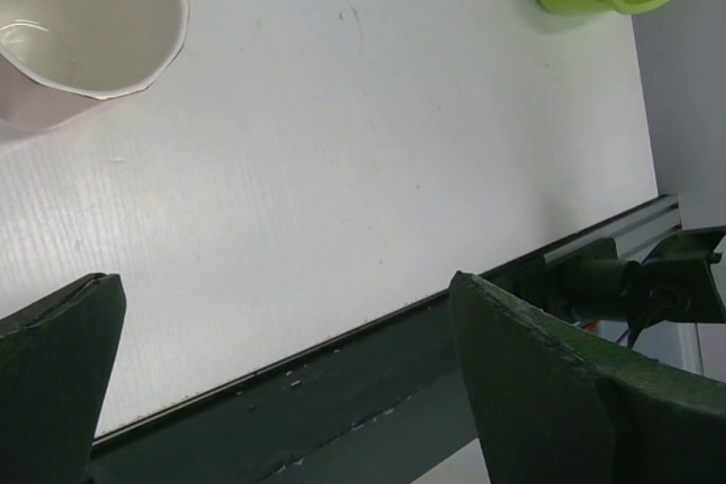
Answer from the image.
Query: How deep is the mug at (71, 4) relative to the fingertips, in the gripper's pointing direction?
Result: 0.180 m
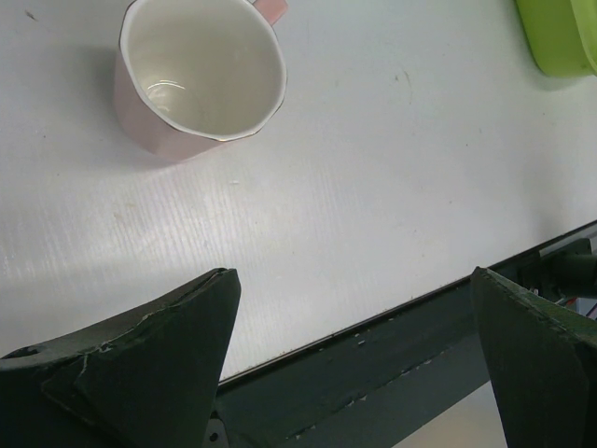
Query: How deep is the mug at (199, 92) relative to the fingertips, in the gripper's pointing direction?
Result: 0.189 m
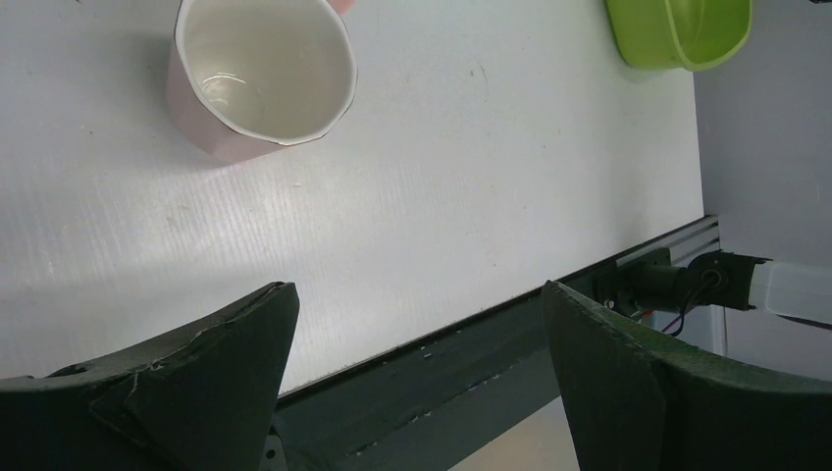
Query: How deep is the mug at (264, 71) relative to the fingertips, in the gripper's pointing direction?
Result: 0.175 m
